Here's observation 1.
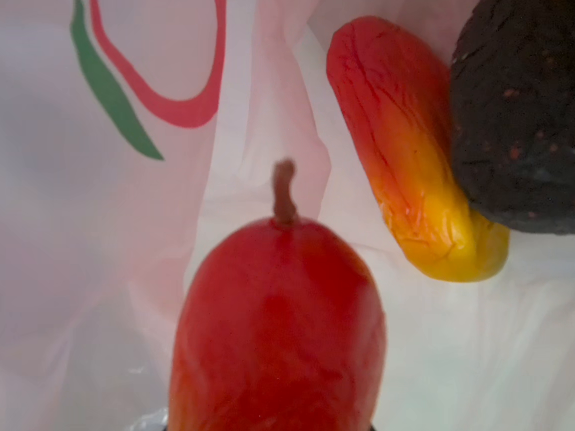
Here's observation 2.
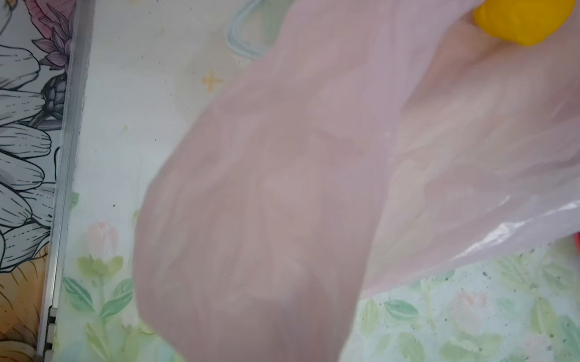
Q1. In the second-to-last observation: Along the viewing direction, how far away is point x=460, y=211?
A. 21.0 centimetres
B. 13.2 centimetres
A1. B.

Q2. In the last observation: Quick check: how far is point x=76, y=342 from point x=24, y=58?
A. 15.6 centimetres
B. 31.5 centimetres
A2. B.

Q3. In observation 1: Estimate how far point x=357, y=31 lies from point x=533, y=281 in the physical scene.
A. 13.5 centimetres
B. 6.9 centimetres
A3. A.

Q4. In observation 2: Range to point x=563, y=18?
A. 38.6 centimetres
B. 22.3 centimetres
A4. B.

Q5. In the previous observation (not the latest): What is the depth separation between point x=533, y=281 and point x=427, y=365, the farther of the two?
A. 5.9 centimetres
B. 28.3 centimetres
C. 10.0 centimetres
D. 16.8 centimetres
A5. A.

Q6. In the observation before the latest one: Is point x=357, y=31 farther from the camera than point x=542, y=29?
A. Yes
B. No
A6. A.

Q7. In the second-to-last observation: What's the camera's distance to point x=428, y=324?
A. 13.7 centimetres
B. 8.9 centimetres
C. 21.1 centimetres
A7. C.

